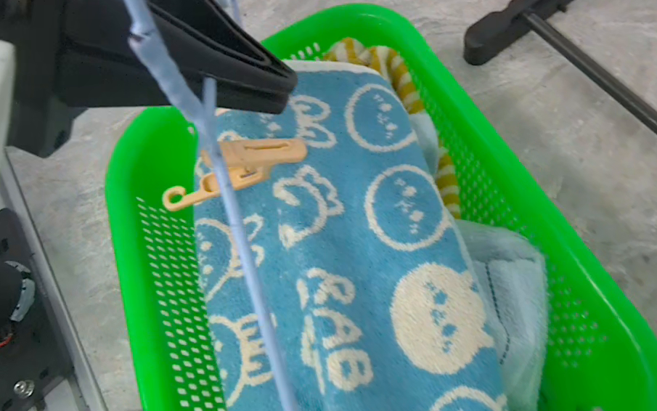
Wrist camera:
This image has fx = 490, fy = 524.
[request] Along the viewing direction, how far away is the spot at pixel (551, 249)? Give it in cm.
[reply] Maybe 28.2cm.
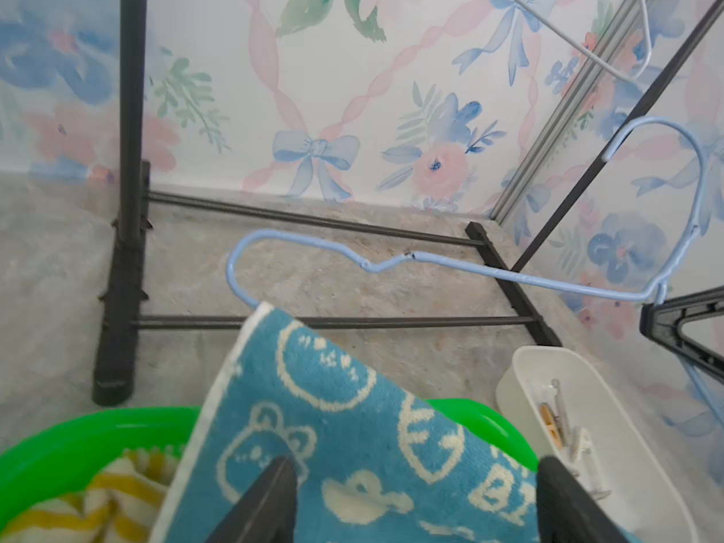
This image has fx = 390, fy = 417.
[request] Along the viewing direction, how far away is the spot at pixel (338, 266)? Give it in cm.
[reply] Maybe 56.9cm.
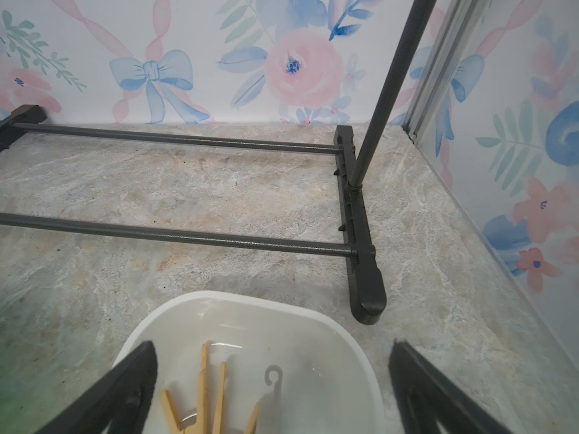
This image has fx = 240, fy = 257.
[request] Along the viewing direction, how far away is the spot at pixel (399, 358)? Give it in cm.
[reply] Maybe 9.0cm.
